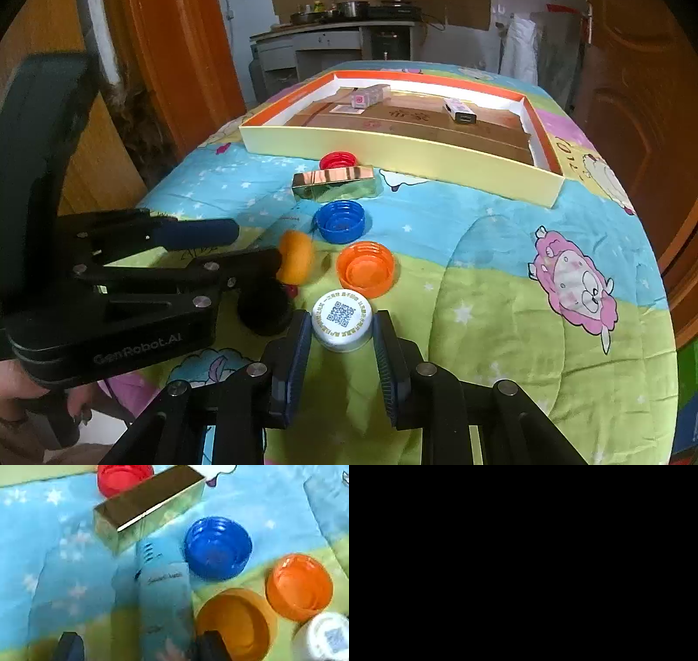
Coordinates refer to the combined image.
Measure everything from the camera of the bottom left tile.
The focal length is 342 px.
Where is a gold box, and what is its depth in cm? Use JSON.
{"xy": [149, 506], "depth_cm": 15.6}
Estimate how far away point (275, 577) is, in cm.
14.3
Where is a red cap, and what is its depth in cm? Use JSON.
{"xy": [124, 470], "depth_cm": 18.2}
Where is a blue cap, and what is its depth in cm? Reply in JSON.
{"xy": [217, 548], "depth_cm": 15.9}
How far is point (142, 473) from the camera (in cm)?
18.2
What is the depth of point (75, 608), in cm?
13.8
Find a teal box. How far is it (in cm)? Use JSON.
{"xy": [167, 637], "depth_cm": 12.1}
